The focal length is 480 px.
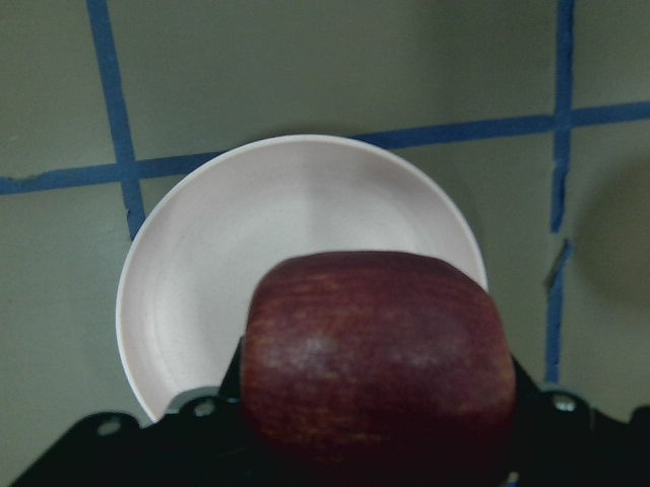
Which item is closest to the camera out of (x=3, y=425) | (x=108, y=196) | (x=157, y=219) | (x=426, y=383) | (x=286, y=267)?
(x=426, y=383)

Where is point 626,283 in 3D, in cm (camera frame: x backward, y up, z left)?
(-29.0, -2.6, -17.9)

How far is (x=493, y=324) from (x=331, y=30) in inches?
7.34

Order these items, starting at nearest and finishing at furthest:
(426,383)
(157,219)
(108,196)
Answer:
(426,383) → (157,219) → (108,196)

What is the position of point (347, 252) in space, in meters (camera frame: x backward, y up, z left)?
(-0.137, -0.003, -0.004)

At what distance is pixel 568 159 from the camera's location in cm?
27.0

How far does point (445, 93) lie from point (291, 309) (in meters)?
0.183

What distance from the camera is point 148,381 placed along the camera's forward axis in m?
0.259

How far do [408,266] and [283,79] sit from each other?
161 millimetres

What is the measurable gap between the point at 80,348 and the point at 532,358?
0.274m

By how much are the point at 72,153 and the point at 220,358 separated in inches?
5.46

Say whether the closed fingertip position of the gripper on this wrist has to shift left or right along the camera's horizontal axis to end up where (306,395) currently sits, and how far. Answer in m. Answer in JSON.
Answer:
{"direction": "left", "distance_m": 0.018}

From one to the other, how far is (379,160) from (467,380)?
14.8cm

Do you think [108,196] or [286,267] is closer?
[286,267]

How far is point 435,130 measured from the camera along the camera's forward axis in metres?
0.261

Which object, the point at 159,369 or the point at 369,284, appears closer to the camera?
the point at 369,284

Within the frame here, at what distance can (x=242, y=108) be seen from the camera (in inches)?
9.94

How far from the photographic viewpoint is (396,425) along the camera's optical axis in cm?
10.5

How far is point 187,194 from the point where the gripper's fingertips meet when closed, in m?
0.131

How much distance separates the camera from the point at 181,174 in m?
0.258

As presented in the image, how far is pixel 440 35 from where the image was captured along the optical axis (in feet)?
0.820

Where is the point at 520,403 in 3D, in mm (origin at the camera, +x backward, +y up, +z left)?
(-110, -38, -44)

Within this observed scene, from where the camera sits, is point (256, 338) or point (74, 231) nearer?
point (256, 338)

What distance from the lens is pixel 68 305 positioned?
271 millimetres

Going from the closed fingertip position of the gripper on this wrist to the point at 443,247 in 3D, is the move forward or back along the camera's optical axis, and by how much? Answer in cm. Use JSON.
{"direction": "forward", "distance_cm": 10.0}

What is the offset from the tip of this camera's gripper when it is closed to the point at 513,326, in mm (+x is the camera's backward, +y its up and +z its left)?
(-132, -13, -99)

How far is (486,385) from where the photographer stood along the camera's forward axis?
4.32 inches
